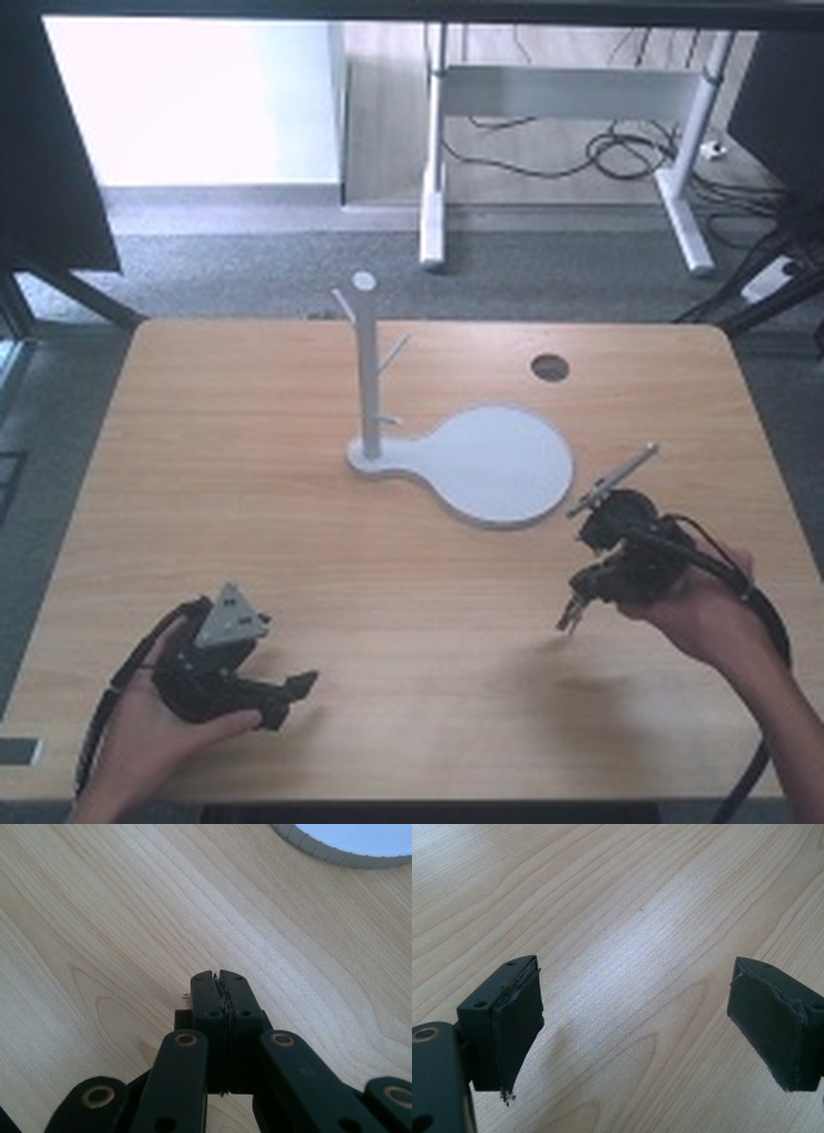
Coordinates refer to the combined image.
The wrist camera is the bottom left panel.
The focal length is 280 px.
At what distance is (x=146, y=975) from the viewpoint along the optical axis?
0.19 m

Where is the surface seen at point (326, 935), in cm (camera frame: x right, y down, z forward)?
(8.1, -2.9, 19.2)

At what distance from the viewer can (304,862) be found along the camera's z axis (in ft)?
0.64

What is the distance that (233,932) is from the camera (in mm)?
192

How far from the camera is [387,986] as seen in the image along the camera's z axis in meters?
0.19

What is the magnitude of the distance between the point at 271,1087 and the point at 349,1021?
146 millimetres

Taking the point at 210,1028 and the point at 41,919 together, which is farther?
the point at 41,919

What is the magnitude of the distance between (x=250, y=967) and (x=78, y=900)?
12.8 cm

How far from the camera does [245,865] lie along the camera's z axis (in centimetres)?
19.5

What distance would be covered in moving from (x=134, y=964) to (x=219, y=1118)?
11.7 centimetres

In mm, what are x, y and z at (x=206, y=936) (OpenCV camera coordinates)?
(0, -29, 191)

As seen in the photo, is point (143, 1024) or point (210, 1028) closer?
point (210, 1028)

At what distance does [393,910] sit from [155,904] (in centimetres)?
16.1

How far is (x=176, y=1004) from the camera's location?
0.19 meters

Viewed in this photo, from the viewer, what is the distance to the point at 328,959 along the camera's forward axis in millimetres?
191

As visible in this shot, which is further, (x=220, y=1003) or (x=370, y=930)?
(x=370, y=930)

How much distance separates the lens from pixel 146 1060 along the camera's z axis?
18.6cm

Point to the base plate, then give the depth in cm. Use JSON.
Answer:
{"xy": [334, 853], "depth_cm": 18.6}
